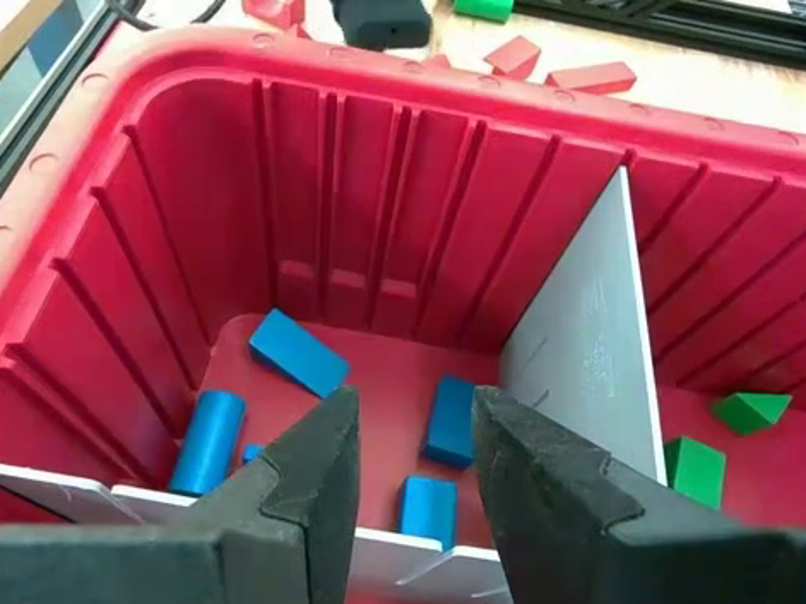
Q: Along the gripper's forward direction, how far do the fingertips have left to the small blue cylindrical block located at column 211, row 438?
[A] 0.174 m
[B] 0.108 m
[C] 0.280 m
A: A
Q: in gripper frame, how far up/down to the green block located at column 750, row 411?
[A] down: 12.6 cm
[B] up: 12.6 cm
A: A
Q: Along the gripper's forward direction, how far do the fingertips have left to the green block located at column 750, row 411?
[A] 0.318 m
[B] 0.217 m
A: B
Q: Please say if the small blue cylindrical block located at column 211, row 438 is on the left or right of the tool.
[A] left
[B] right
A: A
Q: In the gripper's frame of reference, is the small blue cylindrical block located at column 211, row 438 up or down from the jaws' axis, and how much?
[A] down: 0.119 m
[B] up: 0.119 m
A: A
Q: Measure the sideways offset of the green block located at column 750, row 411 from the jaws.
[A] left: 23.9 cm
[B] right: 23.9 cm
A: B
